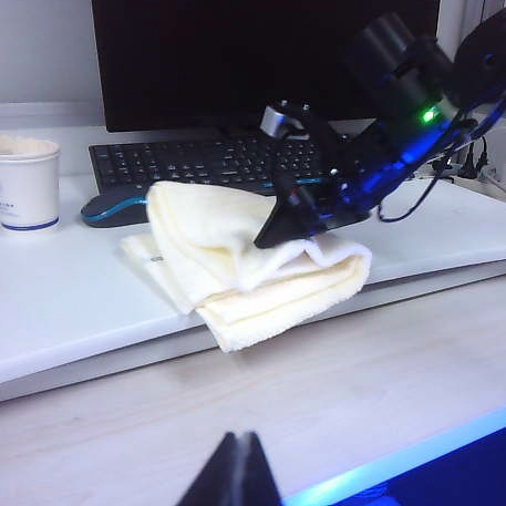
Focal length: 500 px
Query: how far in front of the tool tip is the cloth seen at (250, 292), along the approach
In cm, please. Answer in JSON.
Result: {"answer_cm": 27.6}
